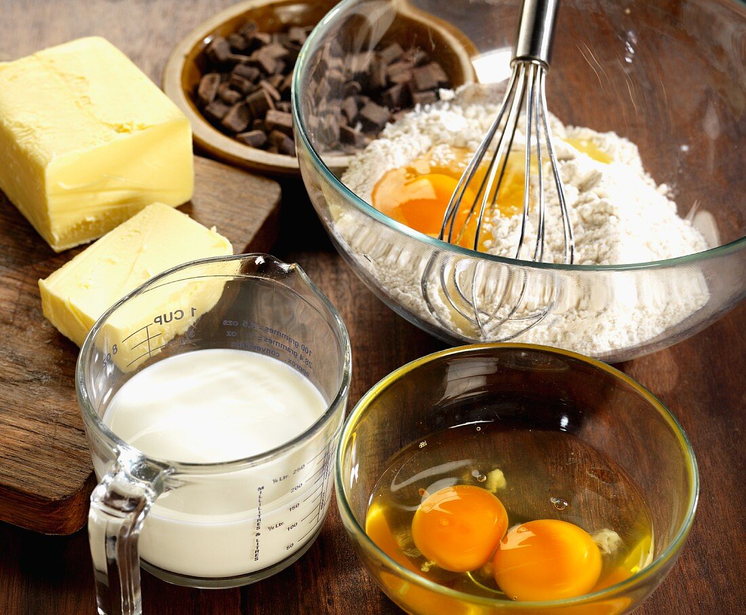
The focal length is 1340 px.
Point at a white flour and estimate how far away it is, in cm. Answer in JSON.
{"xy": [596, 225], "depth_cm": 56.9}
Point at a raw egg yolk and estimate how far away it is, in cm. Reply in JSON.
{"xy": [546, 561], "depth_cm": 47.2}
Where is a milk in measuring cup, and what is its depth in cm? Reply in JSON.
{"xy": [226, 432], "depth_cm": 48.2}
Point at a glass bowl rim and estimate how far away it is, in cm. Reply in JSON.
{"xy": [519, 605], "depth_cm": 42.8}
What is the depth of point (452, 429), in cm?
52.7
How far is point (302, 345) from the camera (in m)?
0.517
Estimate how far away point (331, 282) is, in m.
0.617
